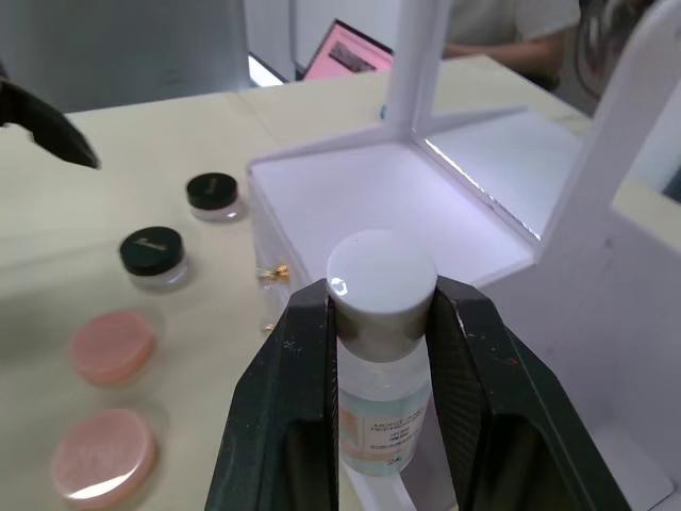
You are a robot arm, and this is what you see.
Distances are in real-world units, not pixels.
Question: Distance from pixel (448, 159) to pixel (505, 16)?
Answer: 0.834 m.

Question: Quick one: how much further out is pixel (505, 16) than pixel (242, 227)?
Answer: 0.491 m.

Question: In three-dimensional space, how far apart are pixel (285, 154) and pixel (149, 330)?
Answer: 0.166 m.

